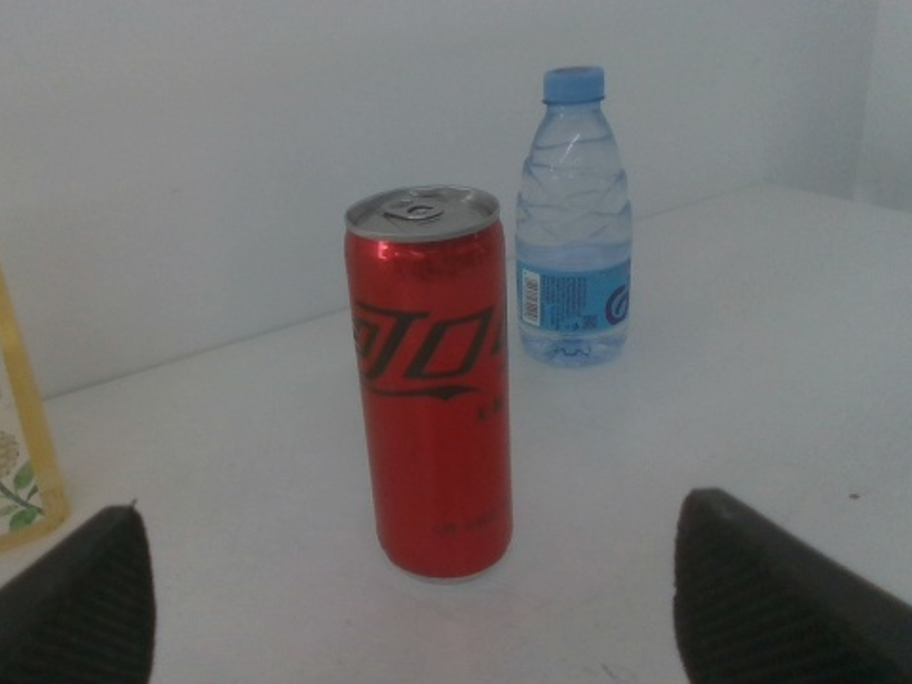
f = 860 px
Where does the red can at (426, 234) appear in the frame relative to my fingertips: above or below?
above
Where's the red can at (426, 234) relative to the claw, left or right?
right
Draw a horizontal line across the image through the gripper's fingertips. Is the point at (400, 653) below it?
yes
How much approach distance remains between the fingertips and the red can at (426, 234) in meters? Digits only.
0.167
